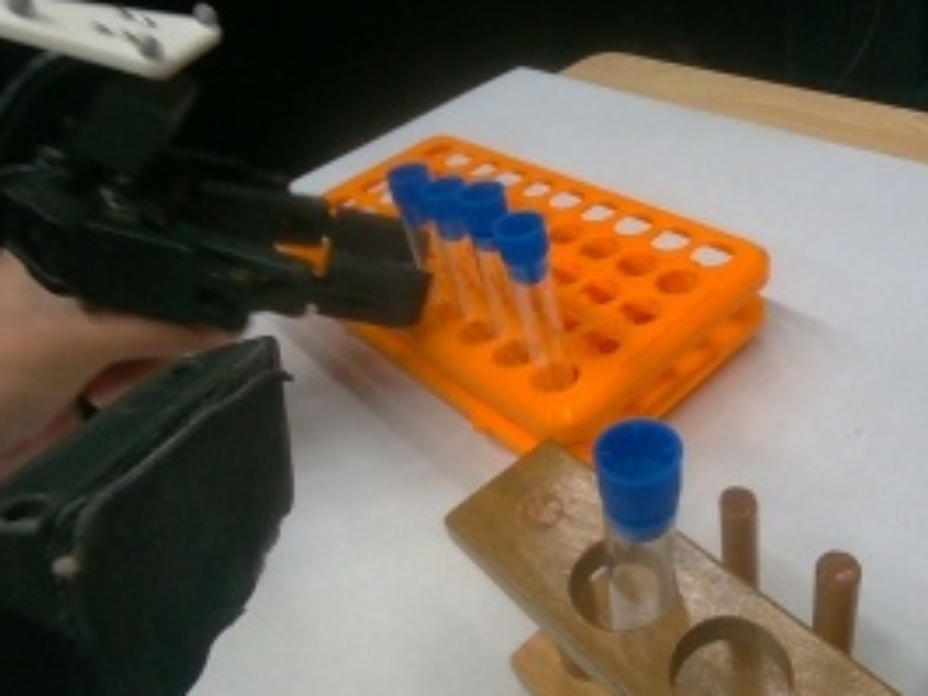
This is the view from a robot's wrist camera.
The wooden stand near x=723, y=676, as compared with the blue-capped tube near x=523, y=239, is found further to the right in the image.
to get centred horizontally in the frame, the orange rack near x=660, y=281 needs to go left.
the depth move for the blue cap near x=639, y=449 to reach the orange rack near x=660, y=281, relative to the camera, is farther
Vertical direction of the wooden stand near x=723, y=676 from the blue cap near x=639, y=449 in the frame: down
